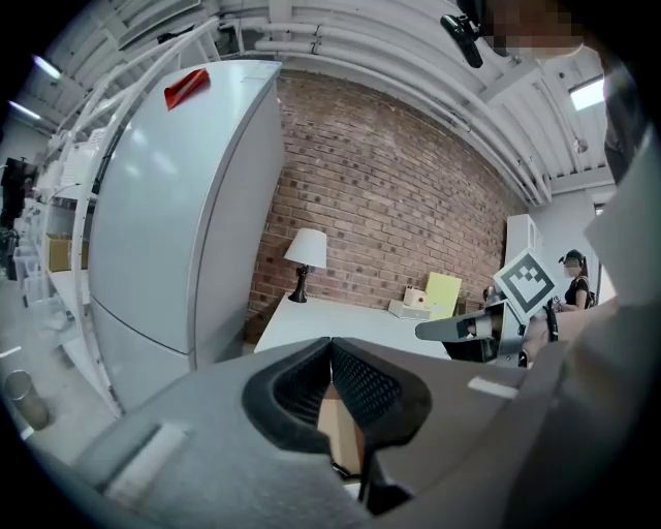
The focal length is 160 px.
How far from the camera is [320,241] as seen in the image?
0.732 metres

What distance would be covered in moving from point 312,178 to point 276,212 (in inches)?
11.84

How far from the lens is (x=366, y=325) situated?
2.123 ft

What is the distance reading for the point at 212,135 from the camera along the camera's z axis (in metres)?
0.244

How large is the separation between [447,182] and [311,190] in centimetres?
113.3

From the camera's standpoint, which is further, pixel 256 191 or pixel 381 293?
pixel 381 293

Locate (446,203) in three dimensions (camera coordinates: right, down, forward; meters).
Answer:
(0.939, -0.483, 1.038)

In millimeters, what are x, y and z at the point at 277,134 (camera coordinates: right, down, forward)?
(-218, -535, 524)

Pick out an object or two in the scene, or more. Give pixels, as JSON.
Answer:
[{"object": "fridge", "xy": [177, 208]}]

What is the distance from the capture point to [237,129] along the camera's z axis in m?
0.261

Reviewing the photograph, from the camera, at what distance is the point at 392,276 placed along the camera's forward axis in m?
0.980

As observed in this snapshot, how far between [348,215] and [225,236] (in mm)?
694

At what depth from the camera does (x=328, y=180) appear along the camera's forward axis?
0.888m

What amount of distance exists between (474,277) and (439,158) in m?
1.101

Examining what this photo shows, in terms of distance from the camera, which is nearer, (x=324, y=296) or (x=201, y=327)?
(x=201, y=327)

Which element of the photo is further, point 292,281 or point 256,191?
point 292,281

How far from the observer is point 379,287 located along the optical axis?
38.12 inches

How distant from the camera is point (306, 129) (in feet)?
2.782
